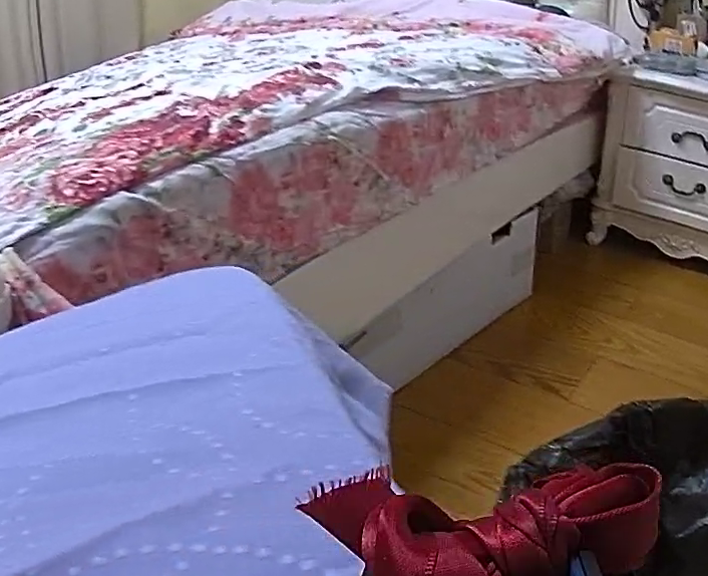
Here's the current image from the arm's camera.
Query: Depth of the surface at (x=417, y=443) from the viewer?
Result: 1100 mm
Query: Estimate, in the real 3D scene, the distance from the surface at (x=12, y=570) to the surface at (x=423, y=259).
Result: 969 mm
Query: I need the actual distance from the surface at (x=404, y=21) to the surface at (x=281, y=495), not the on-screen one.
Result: 1693 mm
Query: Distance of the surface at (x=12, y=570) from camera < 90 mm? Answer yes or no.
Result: no
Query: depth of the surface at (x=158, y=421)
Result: 243 mm
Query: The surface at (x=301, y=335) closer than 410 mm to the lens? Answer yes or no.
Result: yes
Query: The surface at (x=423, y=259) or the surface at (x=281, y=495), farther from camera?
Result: the surface at (x=423, y=259)
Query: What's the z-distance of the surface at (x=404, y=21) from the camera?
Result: 1662 mm
